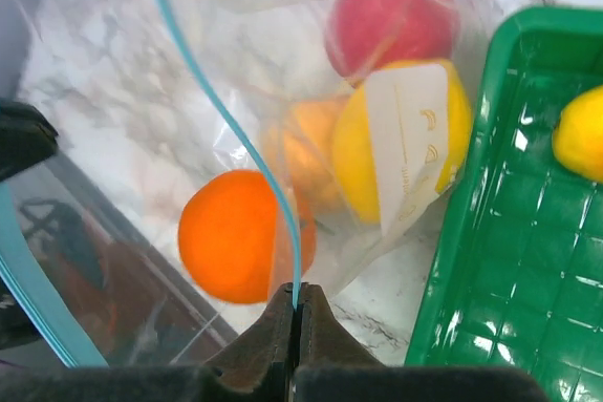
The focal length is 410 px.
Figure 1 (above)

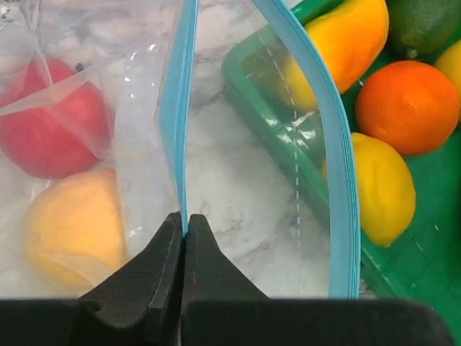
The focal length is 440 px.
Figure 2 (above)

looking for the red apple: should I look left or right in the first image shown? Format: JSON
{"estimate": "right"}
